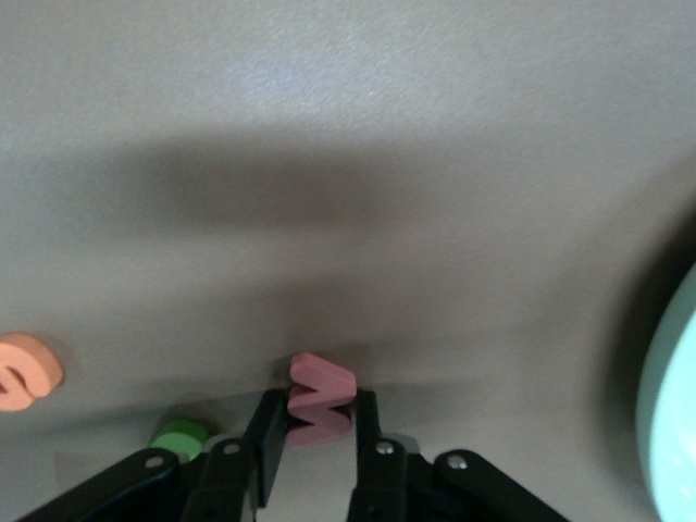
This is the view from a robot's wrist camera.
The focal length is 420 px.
Measure the straight-line distance from point 420,255 to point 438,253. Use centimeters. 0.6
What depth does the camera see point 52,370 at, in centimeters? 14.2
Based on this photo, what's the distance between point 52,370 and point 331,372, in centimeters? 9.5
the depth at point 467,266, in centimeters? 14.7
Give me the depth of point 438,253. Use centimeters. 14.5
Quick one: depth of point 139,135, in centimeters? 12.7
